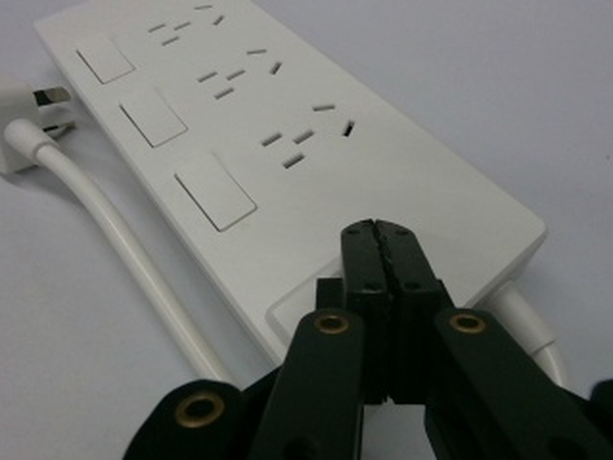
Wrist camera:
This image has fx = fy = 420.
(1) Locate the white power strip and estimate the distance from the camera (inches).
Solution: (267, 152), 5.5 inches
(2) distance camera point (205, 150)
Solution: About 5.6 inches.
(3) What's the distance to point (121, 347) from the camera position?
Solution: About 5.3 inches.
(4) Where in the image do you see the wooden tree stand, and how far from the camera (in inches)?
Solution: No wooden tree stand in view, so I can't say.
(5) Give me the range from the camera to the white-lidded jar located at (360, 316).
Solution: I can't tell, because I don't see any white-lidded jar.
